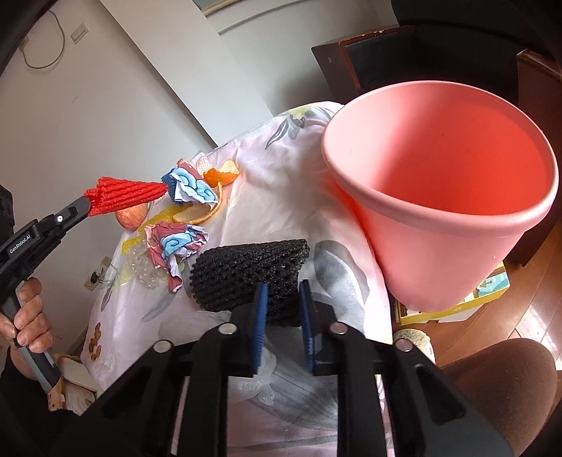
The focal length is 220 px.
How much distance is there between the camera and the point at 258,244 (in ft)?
0.477

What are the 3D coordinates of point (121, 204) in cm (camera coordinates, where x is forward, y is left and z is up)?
(16.1, 14.9, 2.6)

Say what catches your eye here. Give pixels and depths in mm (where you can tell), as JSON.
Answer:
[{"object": "red foam net", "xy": [124, 195]}, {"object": "pink bucket", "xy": [439, 197], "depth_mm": 257}, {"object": "worktop", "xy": [281, 197], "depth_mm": 217}, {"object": "crumpled wrapper", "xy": [179, 251], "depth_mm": 211}, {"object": "black foam net", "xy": [249, 270]}]

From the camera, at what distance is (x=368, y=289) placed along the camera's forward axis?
5.00 inches

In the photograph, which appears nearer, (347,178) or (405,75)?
(347,178)

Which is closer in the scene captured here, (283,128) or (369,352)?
(369,352)

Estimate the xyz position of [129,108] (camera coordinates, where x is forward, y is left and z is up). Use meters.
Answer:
(0.667, 0.675, 0.545)

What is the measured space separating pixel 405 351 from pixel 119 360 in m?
0.318

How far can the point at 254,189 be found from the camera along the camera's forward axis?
0.256 metres

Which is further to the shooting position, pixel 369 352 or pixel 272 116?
pixel 272 116

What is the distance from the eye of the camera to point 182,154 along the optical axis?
90.9 centimetres

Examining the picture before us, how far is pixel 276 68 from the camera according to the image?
88.9 centimetres

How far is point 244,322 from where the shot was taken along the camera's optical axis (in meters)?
0.083

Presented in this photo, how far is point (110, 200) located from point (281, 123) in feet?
0.855

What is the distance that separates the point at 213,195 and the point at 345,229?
0.154 m

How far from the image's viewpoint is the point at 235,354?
0.221 ft

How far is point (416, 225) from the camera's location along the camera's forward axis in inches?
3.76

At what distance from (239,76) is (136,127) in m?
0.515
